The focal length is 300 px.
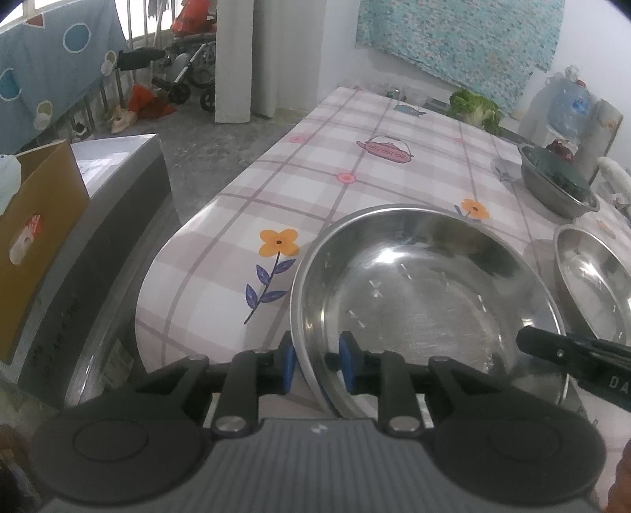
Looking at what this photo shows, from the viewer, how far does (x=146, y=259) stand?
0.58 metres

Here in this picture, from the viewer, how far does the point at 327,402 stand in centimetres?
12.0

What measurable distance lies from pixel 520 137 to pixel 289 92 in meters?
1.36

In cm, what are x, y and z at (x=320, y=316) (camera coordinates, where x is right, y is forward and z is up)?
(0.1, 16.6, -2.7)

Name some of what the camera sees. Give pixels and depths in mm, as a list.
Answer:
- grey carton (126, 170): 452 mm
- large steel bowl (426, 300): 192 mm
- steel basin (559, 185): 296 mm

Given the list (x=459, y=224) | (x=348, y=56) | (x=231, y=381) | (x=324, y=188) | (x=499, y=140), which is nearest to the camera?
(x=231, y=381)

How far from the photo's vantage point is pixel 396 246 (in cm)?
21.0

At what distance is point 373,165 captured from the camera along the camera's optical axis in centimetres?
32.4

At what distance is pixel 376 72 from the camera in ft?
5.80

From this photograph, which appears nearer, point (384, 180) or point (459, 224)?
point (459, 224)

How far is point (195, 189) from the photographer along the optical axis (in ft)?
3.46

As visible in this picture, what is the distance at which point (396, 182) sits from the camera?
30.3 cm

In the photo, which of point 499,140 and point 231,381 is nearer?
point 231,381

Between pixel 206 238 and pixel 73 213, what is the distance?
0.30m

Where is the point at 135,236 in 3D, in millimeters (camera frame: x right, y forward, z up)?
(-379, 525, 68)

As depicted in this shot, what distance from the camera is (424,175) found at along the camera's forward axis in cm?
32.4

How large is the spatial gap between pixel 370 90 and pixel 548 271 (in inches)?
76.60

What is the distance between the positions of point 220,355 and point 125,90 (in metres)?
2.38
